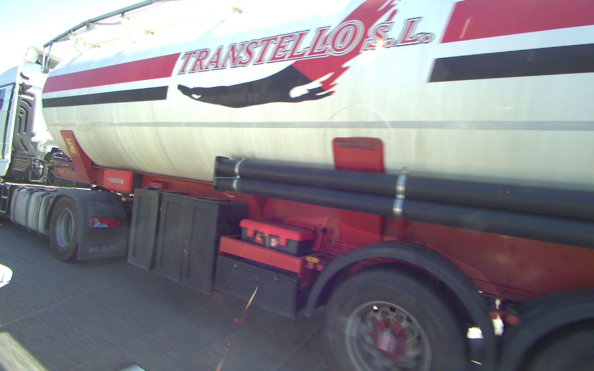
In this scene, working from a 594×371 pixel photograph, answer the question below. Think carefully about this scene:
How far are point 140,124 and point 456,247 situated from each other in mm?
3885

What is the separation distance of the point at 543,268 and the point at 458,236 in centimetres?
58

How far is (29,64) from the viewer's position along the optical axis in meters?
6.28

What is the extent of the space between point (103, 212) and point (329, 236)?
3228 millimetres

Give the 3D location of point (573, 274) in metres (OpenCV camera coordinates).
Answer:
(1.87, 0.53, 2.07)

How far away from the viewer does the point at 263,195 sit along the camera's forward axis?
3.47 meters

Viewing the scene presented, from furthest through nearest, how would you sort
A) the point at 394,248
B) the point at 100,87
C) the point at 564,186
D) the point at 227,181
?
the point at 100,87
the point at 227,181
the point at 394,248
the point at 564,186

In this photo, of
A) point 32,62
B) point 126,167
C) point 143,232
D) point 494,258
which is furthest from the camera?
point 32,62

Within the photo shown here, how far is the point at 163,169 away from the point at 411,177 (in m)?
3.37

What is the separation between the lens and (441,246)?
240 cm

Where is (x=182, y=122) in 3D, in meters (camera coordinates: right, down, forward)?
(-1.34, -0.79, 3.52)

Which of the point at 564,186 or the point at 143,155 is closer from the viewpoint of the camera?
the point at 564,186

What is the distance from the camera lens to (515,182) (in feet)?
6.71

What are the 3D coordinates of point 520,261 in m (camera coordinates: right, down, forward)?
(1.62, 0.47, 2.22)

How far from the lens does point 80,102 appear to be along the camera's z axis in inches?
184

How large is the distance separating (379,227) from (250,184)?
1559mm

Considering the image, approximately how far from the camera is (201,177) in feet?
13.0

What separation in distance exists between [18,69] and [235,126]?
21.8 ft

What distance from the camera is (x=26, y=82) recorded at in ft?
19.9

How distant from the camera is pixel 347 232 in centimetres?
293

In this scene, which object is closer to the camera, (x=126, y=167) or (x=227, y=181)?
(x=227, y=181)

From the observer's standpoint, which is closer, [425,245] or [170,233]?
[425,245]

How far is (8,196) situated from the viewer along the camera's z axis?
6097 millimetres
